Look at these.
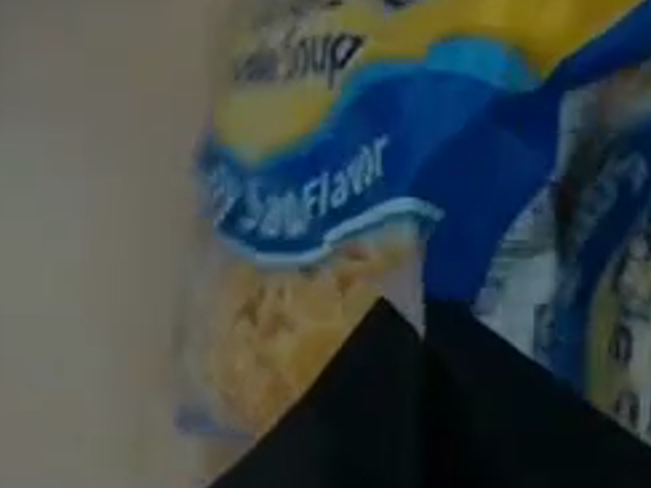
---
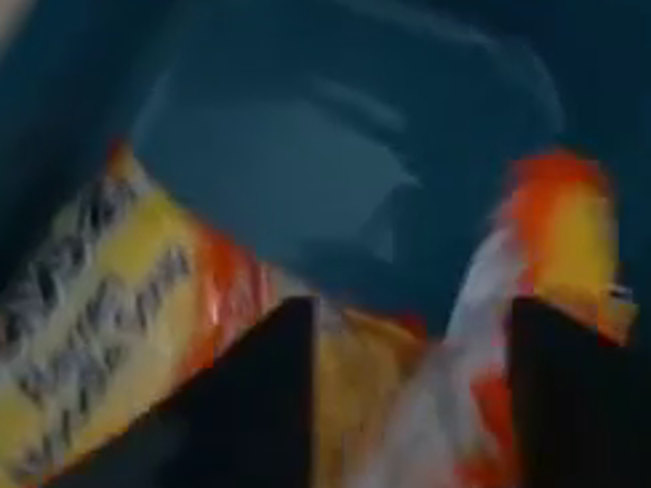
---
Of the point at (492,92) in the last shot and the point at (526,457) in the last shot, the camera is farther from the point at (492,92) in the last shot.
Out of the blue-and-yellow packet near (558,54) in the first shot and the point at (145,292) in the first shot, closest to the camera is the blue-and-yellow packet near (558,54) in the first shot.
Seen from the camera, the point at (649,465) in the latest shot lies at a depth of 0.069 m.
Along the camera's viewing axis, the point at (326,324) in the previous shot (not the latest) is 0.122 m out.
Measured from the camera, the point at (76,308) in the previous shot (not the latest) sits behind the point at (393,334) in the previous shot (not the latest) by 0.124 m.
